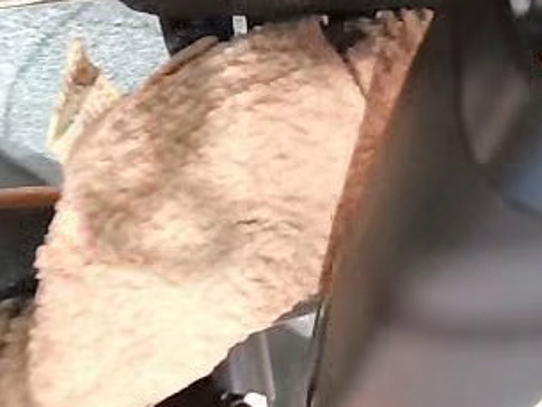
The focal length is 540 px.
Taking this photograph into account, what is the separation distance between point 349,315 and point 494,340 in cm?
2.3

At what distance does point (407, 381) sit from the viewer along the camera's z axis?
8.3 centimetres

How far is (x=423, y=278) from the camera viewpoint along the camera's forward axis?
6.9 centimetres

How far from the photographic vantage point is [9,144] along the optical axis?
2.178 feet

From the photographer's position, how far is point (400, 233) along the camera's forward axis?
69 millimetres

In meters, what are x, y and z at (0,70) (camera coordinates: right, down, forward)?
(-0.296, -0.147, 0.597)

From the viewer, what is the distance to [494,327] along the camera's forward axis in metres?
0.070

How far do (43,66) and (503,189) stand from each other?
62.3 centimetres

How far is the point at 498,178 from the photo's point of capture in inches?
2.21

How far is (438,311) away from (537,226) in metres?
0.019

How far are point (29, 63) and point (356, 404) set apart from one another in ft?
1.972

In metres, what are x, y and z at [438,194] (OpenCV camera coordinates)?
(0.020, -0.001, 0.063)

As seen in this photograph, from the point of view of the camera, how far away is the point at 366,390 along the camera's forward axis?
8.9 centimetres

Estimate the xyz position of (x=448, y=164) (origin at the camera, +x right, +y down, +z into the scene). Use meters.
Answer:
(0.020, -0.004, 0.060)

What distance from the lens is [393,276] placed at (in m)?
0.073

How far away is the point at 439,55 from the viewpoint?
0.060 meters
